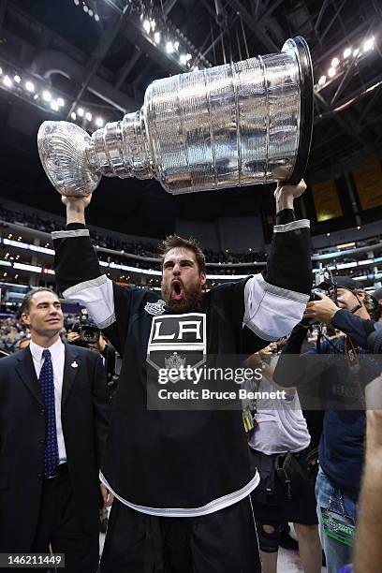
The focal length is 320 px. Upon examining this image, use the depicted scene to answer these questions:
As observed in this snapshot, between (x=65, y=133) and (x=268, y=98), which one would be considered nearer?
(x=268, y=98)

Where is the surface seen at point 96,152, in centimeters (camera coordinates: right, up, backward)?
(-30, 43, -100)

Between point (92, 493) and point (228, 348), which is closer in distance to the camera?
point (228, 348)

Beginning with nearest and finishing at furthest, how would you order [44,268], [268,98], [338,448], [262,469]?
[268,98] < [338,448] < [262,469] < [44,268]

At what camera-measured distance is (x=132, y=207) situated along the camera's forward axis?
2095 cm

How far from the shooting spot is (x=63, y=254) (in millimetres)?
1153

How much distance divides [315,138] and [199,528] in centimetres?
1589

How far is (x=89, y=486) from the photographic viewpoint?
1626 millimetres

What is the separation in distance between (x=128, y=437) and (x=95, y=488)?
905 millimetres

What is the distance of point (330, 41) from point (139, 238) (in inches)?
718

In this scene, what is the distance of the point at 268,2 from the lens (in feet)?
21.5

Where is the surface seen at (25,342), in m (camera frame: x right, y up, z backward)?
(-1.77, -0.60, -3.38)

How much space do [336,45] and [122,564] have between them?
9.74m

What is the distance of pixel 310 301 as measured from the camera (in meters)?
1.49

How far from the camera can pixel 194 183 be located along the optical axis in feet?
3.03

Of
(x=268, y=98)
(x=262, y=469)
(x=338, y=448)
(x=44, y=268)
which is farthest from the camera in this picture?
(x=44, y=268)

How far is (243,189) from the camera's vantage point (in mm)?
19734

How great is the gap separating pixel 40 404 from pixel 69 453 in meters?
0.29

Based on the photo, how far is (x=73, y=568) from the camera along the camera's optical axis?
150 centimetres

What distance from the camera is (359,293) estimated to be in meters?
1.72

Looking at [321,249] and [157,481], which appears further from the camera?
[321,249]

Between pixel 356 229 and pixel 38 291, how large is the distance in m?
23.4

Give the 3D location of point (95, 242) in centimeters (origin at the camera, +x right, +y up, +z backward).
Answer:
(-623, 292, -2069)
